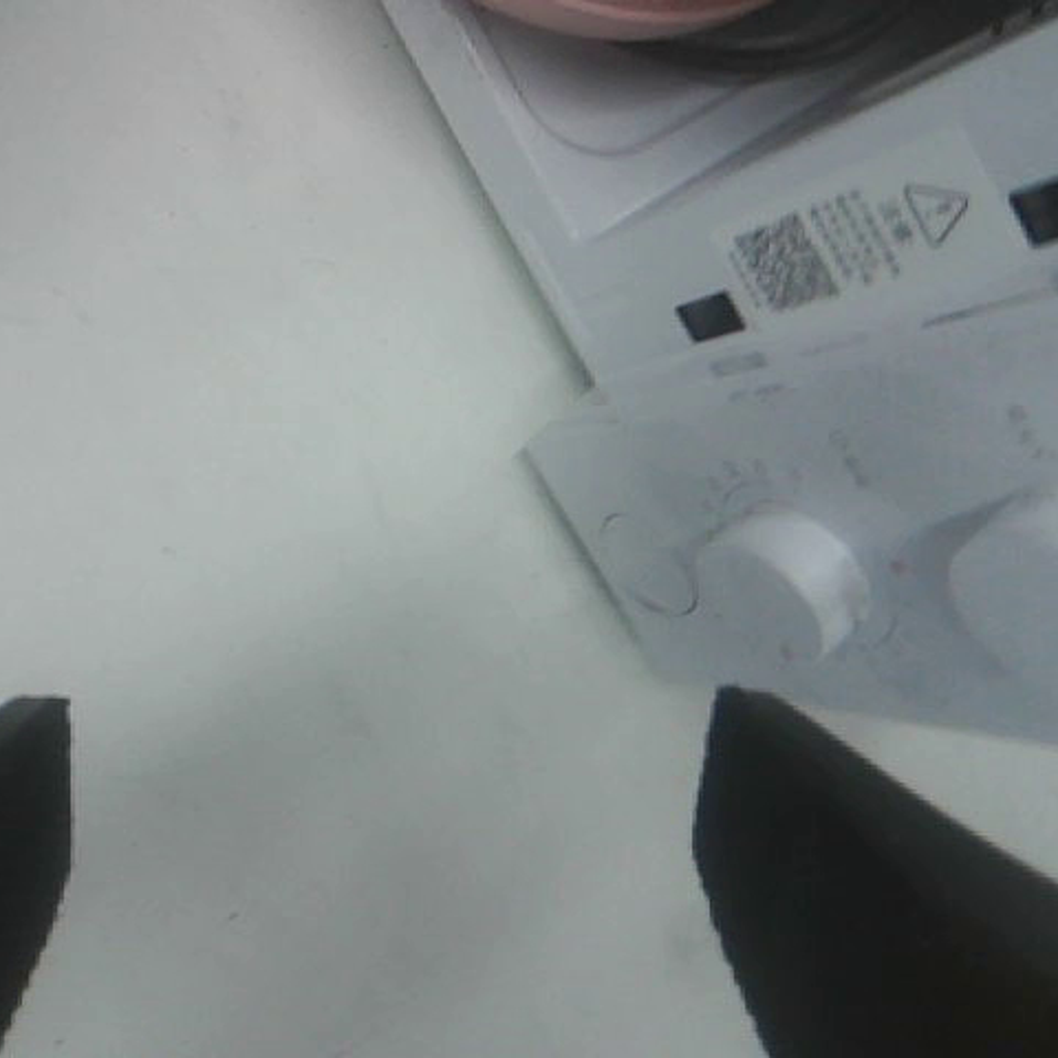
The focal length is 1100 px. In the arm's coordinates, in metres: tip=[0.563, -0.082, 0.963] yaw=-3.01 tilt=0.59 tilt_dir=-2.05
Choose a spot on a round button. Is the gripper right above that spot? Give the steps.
Round button: at (787, 594)
Going straight down, the gripper lands at: (113, 669)
Gap right in the image ≈ 0.135 m
Gap up in the image ≈ 0.021 m
Image right, in the arm's axes = (cos(yaw), sin(yaw)) = (cos(-3.01), sin(-3.01)) = (-0.991, -0.131)
Image up, in the arm's axes = (-sin(yaw), cos(yaw)) = (0.131, -0.991)
Move = gap right · image right + gap up · image up = 0.135 · (-0.991, -0.131) + 0.021 · (0.131, -0.991) = (-0.131, -0.038) m
Goal = tip + move = (0.563, -0.082) + (-0.131, -0.038) = (0.432, -0.120) m
Distance to move = √((-0.131)² + (-0.038)²) = 0.136 m
Lined up (within 0.02 m)? 0.136 ≥ 0.02, so no
